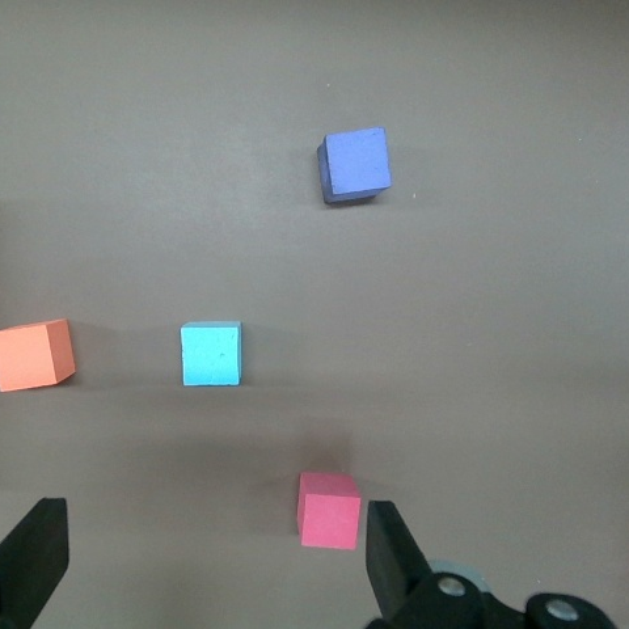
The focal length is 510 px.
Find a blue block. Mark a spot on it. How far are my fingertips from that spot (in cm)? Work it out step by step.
Where the fingertips would meet: pixel (219, 512), depth ≈ 16.4 cm
Blue block: pixel (354, 160), depth ≈ 50.0 cm
Forward = object depth − fingertip depth = 50.0 − 16.4 = 33.6 cm
Right of the fingertips ≈ 11.2 cm
Down from the fingertips ≈ -22.0 cm
Straight-line distance = √(forward² + right² + down²) = √(33.6² + 11.2² + (-22.0)²) = 41.7 cm
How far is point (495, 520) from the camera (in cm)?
60.1
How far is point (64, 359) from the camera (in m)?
0.56
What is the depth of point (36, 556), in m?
0.13
